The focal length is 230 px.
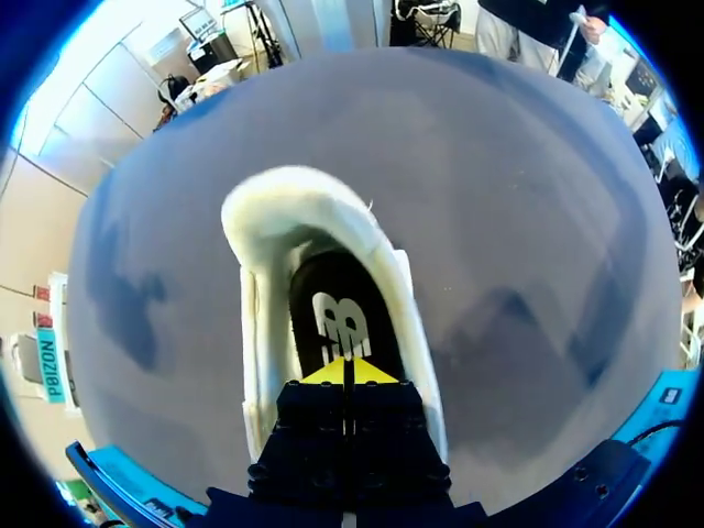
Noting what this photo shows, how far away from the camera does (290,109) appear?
22.3cm

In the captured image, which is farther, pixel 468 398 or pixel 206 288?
pixel 206 288

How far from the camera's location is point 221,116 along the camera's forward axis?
24.4cm

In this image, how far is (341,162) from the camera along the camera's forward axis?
0.195 m

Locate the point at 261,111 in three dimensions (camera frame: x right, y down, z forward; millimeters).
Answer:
(-113, -201, 230)

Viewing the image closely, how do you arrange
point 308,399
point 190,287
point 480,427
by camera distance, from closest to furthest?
point 308,399 < point 480,427 < point 190,287

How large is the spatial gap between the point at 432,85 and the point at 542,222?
20.6cm

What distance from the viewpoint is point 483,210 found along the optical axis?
170 millimetres

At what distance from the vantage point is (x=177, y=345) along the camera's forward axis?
183mm

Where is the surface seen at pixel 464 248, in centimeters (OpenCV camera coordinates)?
(9.0, -1.7, 16.6)

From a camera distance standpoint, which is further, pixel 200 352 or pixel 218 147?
pixel 218 147

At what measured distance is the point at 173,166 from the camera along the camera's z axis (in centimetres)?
23.9

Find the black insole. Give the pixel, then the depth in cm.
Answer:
(336, 307), 11.8 cm

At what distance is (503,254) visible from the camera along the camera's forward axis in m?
0.161

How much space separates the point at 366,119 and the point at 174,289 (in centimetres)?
27.0

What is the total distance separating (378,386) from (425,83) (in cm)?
31.7

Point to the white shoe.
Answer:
(264, 220)

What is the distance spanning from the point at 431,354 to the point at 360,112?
0.240 meters

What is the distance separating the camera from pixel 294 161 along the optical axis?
0.666 ft
